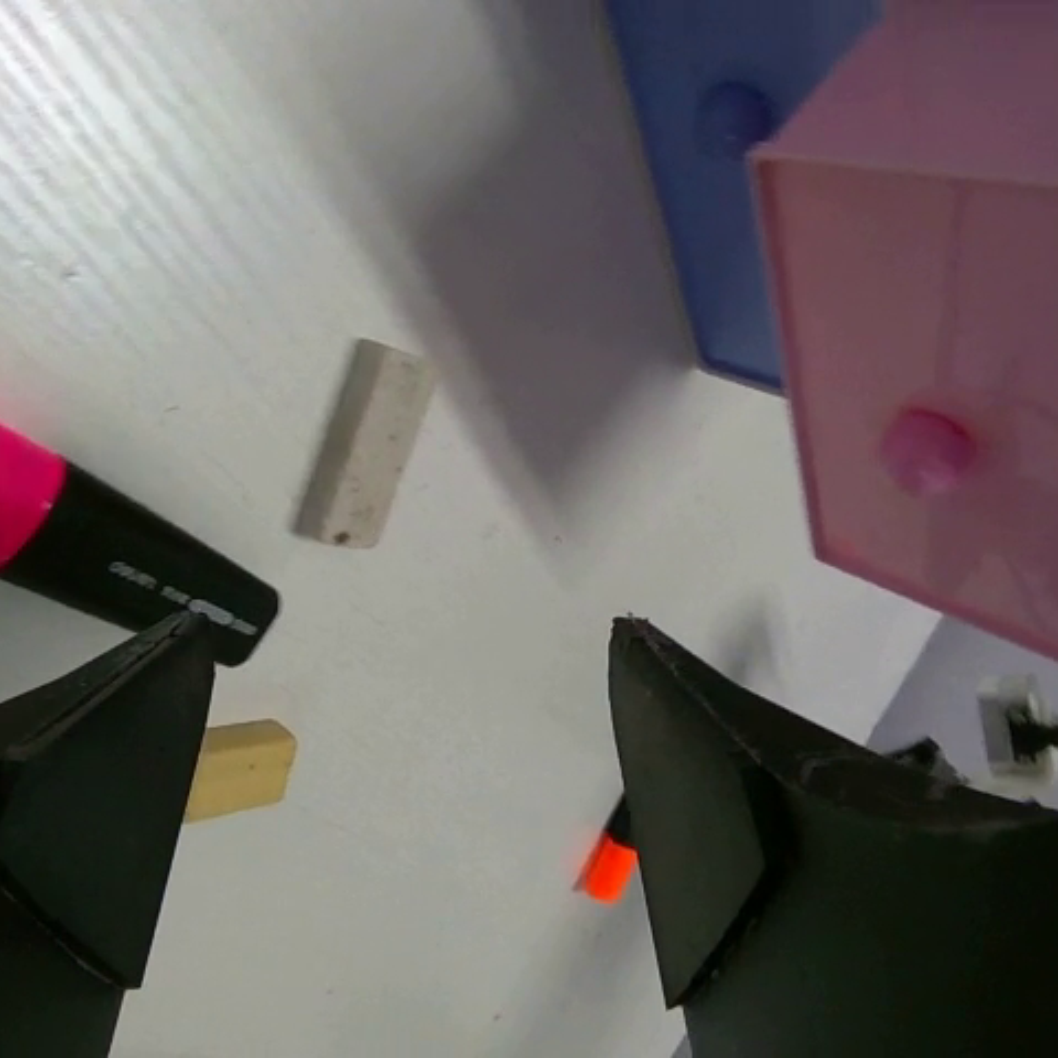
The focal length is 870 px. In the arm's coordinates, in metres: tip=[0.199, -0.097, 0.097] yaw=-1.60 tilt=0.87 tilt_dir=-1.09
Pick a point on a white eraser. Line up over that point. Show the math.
White eraser: at (378, 417)
Going straight down, the gripper lands at: (158, 488)
Gap right in the image ~ 0.057 m
Gap up in the image ~ 0.006 m
Image right, in the arm's axes = (cos(yaw), sin(yaw)) = (cos(-1.60), sin(-1.60)) = (-0.029, -1.000)
Image up, in the arm's axes = (-sin(yaw), cos(yaw)) = (1.000, -0.029)
Move = gap right * image right + gap up * image up = 0.057 * (-0.029, -1.000) + 0.006 * (1.000, -0.029) = (0.004, -0.057) m
New position = tip + move = (0.199, -0.097) + (0.004, -0.057) = (0.203, -0.154) m
Length of the move = sqrt(0.004**2 + (-0.057)**2) = 0.057 m
Lined up before the move (within 0.02 m)? 0.057 >= 0.02, so no
